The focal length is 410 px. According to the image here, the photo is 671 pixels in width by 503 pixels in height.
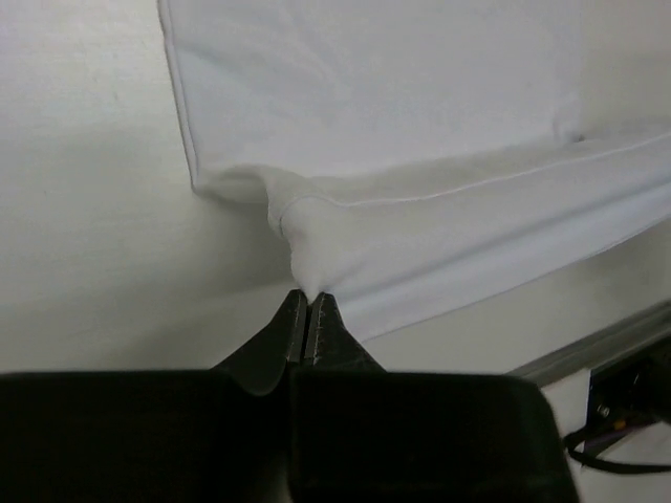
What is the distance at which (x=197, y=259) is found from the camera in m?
0.225

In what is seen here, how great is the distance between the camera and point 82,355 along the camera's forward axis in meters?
0.207

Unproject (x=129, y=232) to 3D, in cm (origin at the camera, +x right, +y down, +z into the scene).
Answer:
(-10.1, -1.3, 20.7)

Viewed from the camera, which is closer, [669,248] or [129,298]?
[129,298]

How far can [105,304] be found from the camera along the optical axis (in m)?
0.208

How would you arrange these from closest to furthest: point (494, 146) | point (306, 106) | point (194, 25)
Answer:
point (194, 25) < point (306, 106) < point (494, 146)

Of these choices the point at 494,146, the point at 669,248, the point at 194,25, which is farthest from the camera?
the point at 669,248

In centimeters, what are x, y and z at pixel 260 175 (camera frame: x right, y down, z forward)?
(-3.7, -4.5, 22.4)

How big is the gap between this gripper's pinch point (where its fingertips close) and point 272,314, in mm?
108

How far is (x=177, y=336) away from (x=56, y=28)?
15.8cm

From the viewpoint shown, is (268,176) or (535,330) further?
(535,330)

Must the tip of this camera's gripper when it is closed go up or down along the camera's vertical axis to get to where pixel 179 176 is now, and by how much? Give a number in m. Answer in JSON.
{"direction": "up", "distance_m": 0.059}

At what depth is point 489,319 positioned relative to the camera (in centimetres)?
34.7

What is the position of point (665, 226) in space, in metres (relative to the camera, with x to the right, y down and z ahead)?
(0.382, -0.036, 0.460)

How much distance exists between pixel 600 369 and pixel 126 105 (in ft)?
1.662

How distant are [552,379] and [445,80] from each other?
310 millimetres

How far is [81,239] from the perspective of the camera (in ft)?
0.648

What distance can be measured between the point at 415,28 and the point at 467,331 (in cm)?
22.8

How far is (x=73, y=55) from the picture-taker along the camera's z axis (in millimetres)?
183

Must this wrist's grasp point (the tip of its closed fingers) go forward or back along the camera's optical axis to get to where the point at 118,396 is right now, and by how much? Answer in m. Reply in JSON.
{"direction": "back", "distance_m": 0.117}

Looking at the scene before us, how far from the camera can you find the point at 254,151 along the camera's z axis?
22.5cm

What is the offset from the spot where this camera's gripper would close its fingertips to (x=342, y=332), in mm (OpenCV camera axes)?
(9, 2, -47)

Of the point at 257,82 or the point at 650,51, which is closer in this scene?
the point at 257,82

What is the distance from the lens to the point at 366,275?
7.03 inches

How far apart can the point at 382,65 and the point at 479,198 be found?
10.3 cm

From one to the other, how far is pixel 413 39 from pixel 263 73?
0.104 meters

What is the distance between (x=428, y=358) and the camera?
0.321 metres
